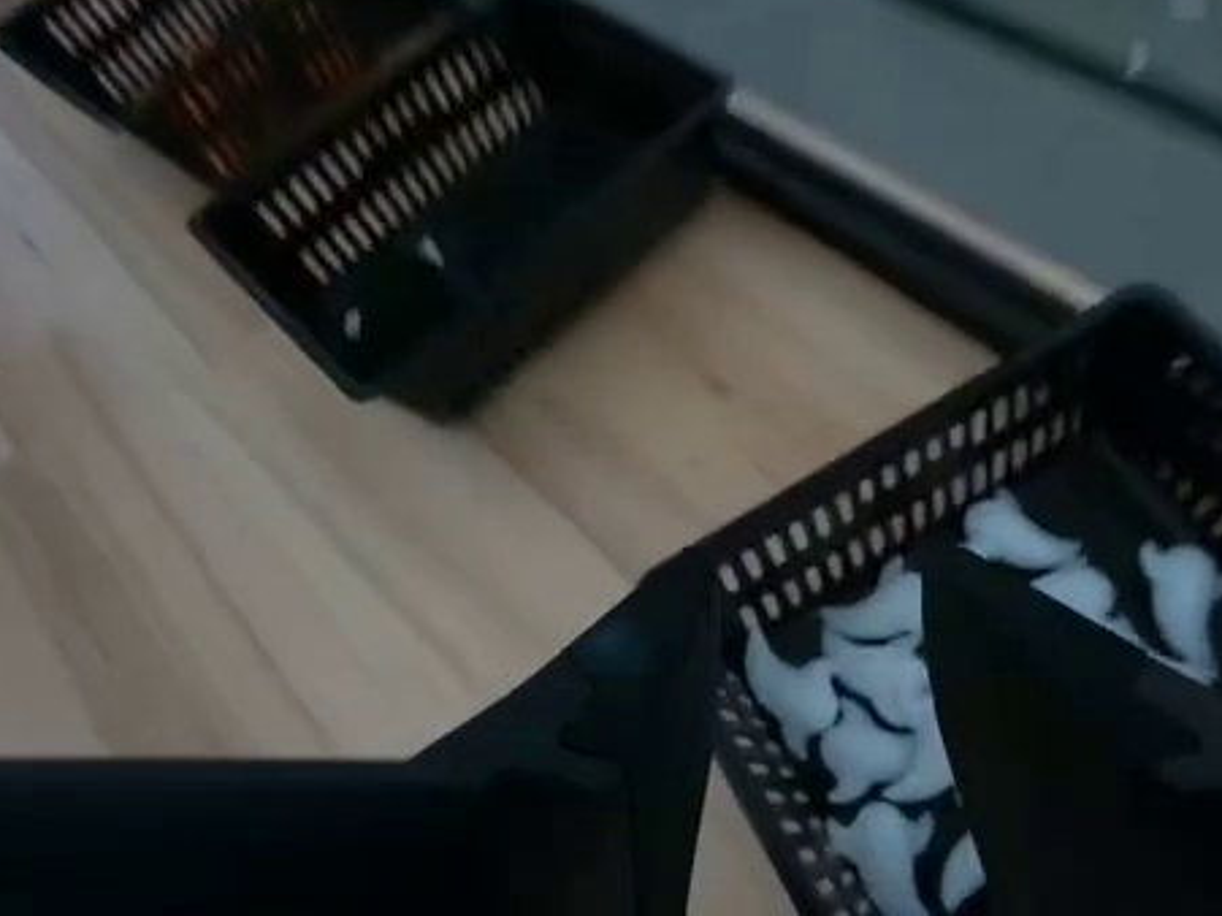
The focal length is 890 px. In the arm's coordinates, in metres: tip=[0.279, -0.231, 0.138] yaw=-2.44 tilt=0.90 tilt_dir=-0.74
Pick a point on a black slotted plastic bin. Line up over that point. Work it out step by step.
Black slotted plastic bin: pixel (499, 174)
Going straight down, the gripper lands at: (858, 769)
Error right in the image ≈ -0.127 m
Error up in the image ≈ 0.224 m
Image right, in the arm's axes = (cos(yaw), sin(yaw)) = (cos(-2.44), sin(-2.44)) = (-0.764, -0.645)
Image up, in the arm's axes = (-sin(yaw), cos(yaw)) = (0.645, -0.764)
Move = error right · image right + error up · image up = -0.127 · (-0.764, -0.645) + 0.224 · (0.645, -0.764) = (0.242, -0.089) m
New position = tip + move = (0.279, -0.231) + (0.242, -0.089) = (0.521, -0.320) m
Distance to move = √(0.242² + (-0.089)²) = 0.258 m
Lined up already (within 0.02 m)? 0.258 ≥ 0.02, so no
